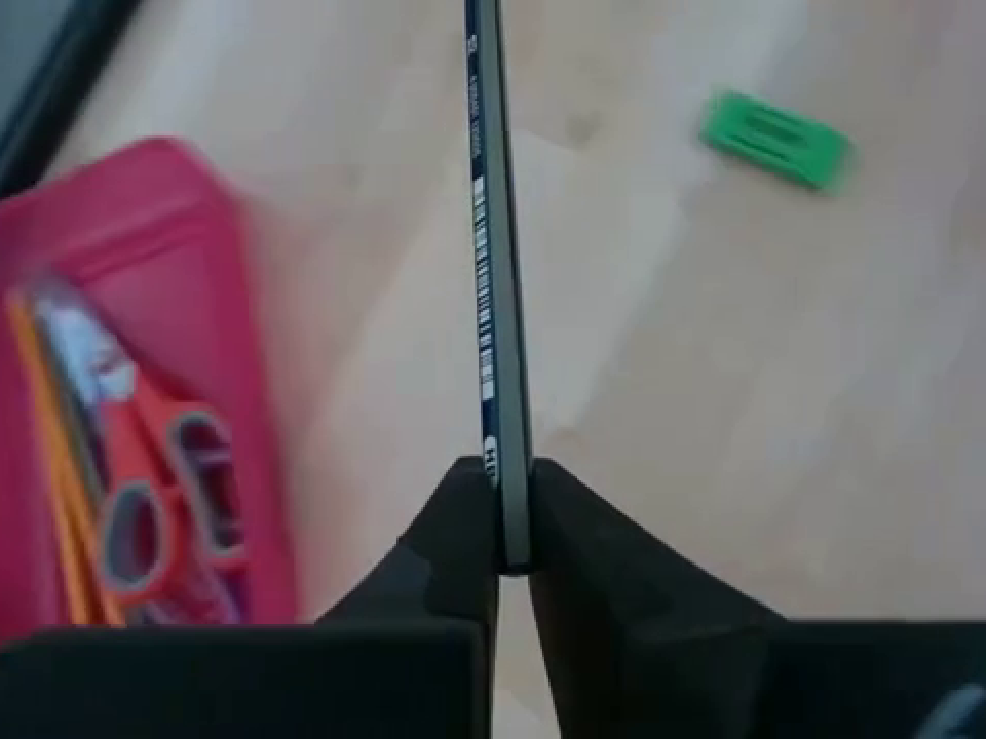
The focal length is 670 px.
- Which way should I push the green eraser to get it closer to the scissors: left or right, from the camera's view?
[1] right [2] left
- [2]
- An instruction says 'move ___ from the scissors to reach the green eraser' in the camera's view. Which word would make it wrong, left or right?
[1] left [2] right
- [1]
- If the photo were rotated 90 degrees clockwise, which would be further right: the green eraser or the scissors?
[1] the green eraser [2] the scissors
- [1]
